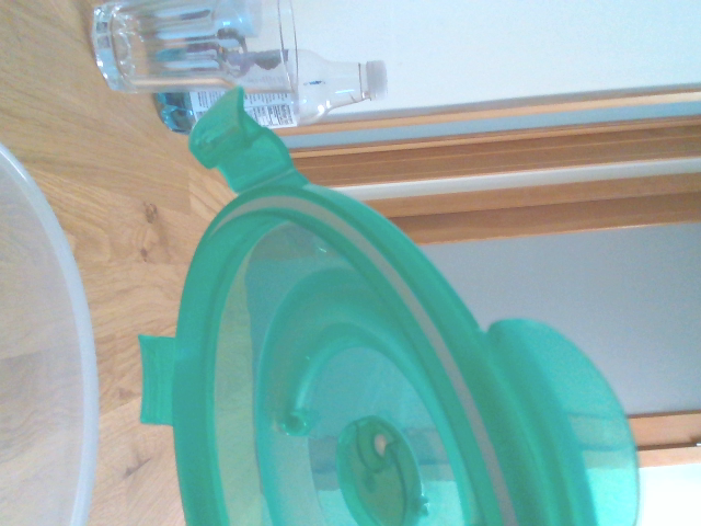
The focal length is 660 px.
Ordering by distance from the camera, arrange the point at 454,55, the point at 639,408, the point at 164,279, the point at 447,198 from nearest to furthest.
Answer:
the point at 164,279
the point at 454,55
the point at 639,408
the point at 447,198

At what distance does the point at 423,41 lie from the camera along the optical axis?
1000mm

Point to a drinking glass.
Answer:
(164,44)

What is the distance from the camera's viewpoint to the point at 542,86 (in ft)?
3.842

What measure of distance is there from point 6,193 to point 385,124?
0.983 m

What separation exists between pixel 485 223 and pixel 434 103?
126.9 centimetres

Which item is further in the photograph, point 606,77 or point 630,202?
point 630,202

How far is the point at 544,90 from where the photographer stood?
1187 millimetres

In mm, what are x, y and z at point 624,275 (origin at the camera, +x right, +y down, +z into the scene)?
(886, 60, 2174)

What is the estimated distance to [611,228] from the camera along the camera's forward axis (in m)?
2.224

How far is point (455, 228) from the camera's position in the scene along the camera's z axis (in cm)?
246.9

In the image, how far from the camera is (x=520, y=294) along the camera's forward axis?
2.311 m

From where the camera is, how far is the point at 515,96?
1.207 meters

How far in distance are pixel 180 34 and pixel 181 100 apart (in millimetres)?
121

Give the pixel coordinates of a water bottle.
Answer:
(301, 94)

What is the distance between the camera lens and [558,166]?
214.3 cm

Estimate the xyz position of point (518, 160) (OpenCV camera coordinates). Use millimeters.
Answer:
(543, -315, 2170)

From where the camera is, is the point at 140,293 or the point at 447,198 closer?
the point at 140,293

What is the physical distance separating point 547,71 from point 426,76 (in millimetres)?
203
